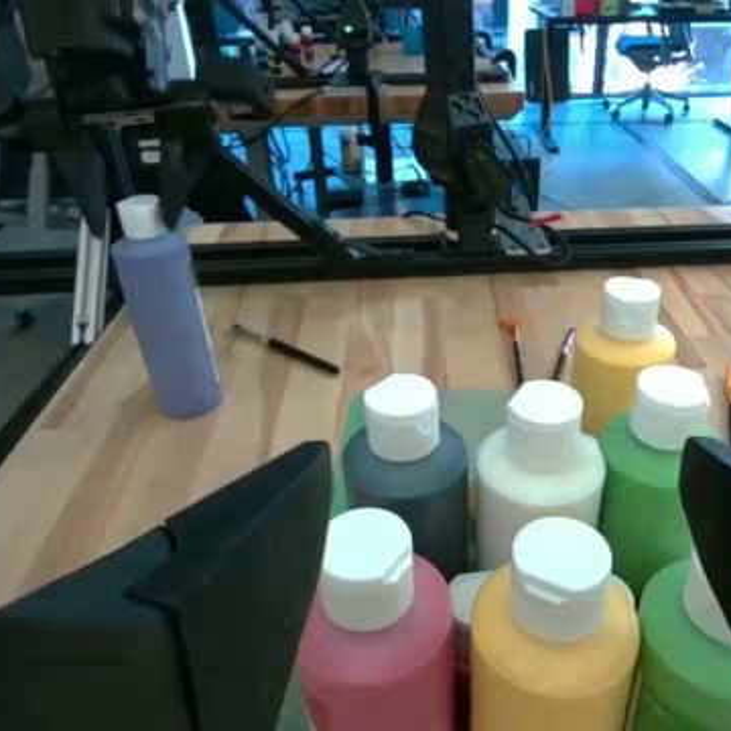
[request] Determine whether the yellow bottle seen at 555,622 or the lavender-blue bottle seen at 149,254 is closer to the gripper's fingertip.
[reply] yellow bottle
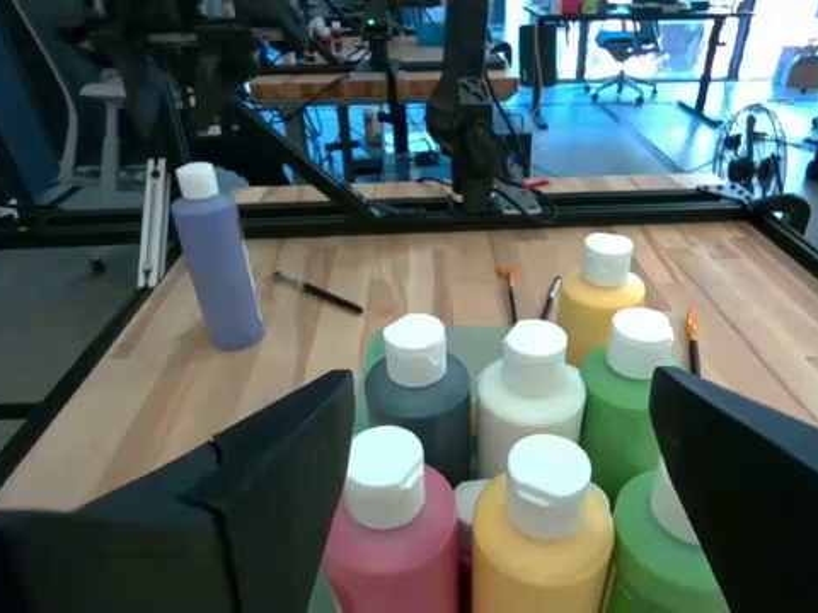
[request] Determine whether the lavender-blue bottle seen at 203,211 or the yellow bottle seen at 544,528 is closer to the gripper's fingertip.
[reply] yellow bottle
